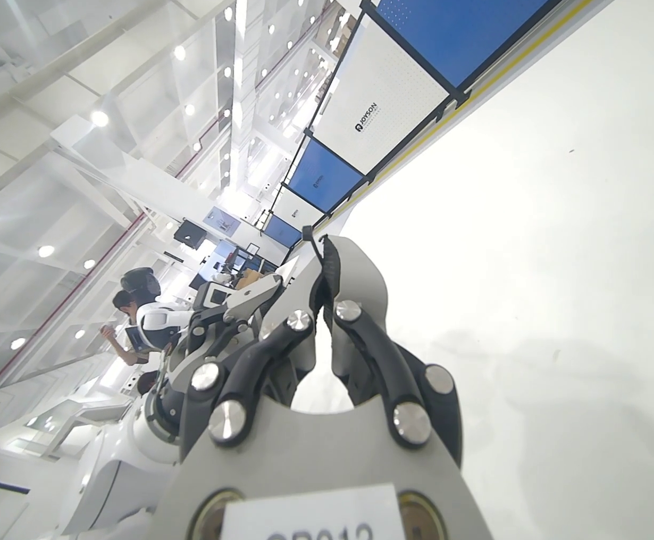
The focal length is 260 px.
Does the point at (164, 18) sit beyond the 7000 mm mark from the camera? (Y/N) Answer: N
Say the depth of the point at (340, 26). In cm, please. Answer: 542.9 cm or so.
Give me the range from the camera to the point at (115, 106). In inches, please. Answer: 151.1 in, roughly.
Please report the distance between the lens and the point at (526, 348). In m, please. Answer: It's 0.159 m away.
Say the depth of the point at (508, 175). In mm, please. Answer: Around 249 mm.
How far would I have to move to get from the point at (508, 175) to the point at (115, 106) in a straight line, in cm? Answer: Just about 582.0 cm.
